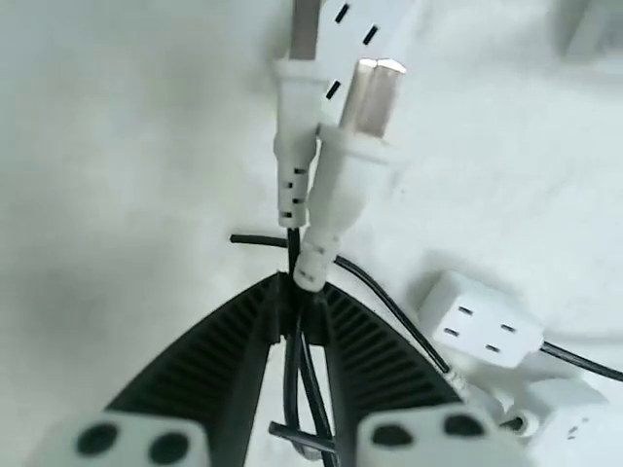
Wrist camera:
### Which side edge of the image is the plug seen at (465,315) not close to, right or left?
left

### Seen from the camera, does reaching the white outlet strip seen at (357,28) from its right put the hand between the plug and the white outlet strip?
yes

